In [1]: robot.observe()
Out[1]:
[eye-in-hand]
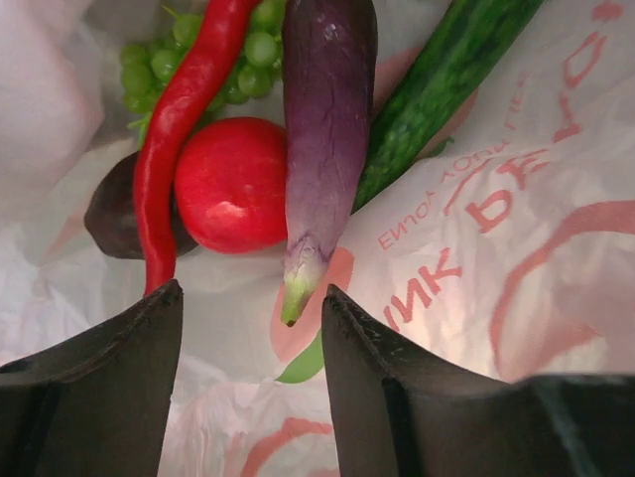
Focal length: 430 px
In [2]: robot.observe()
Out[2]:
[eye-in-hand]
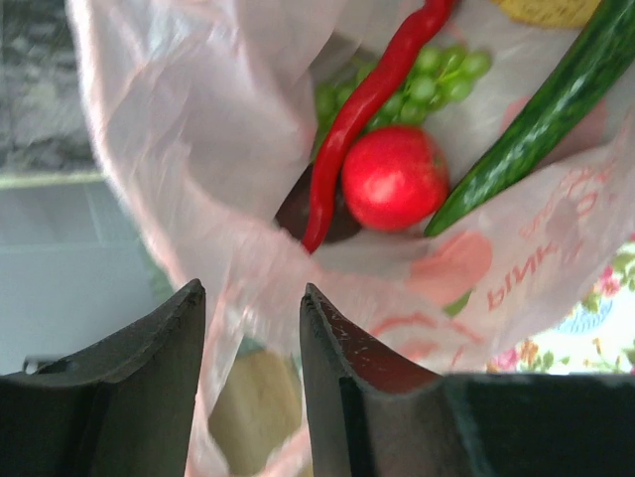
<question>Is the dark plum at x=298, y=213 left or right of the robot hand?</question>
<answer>right</answer>
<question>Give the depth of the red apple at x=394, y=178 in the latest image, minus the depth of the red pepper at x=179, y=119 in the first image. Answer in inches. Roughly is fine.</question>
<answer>3</answer>
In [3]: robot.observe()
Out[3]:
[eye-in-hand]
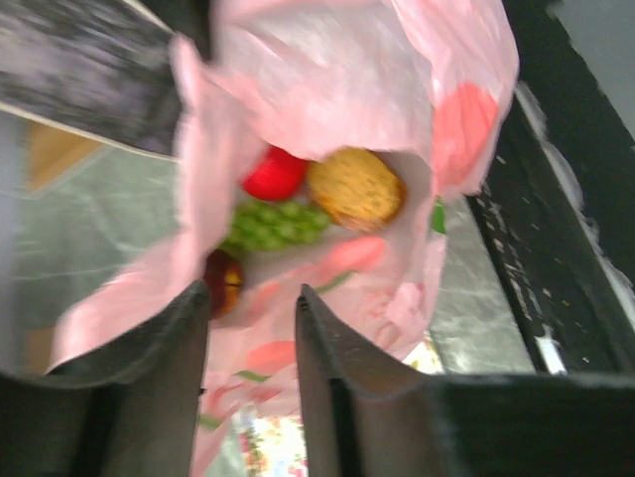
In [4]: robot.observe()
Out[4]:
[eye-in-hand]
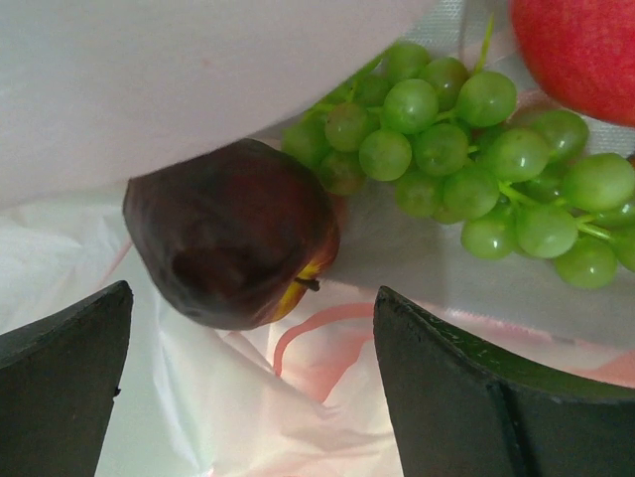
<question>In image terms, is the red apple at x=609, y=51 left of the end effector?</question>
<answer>nope</answer>
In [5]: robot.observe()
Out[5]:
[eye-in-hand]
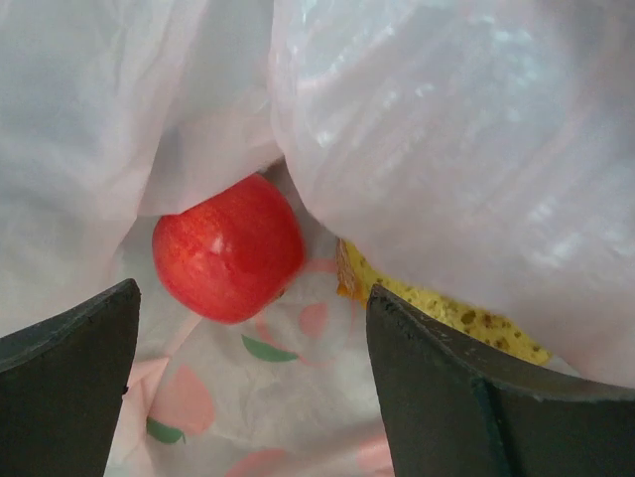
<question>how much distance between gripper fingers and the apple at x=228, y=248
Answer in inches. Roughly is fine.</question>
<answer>2</answer>
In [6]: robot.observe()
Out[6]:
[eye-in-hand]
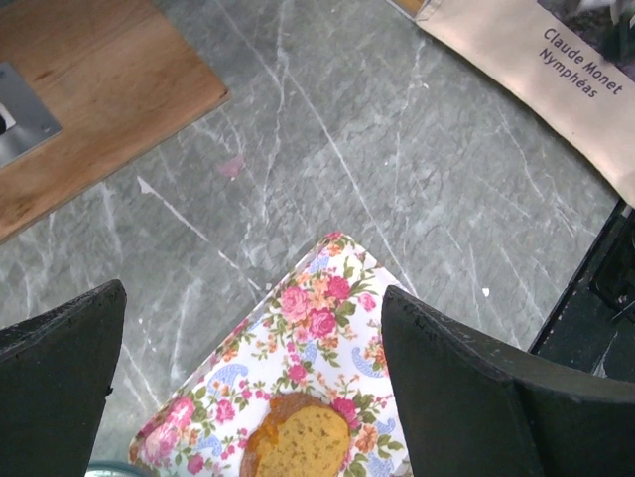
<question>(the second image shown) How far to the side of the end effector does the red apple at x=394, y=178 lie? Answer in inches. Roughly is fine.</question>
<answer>4 to the right</answer>
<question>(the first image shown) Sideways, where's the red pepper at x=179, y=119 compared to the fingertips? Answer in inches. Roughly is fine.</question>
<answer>2 to the left</answer>
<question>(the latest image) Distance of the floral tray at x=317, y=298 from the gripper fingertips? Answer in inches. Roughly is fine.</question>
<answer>12</answer>
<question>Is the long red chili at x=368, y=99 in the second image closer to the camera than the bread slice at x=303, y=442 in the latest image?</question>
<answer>yep</answer>
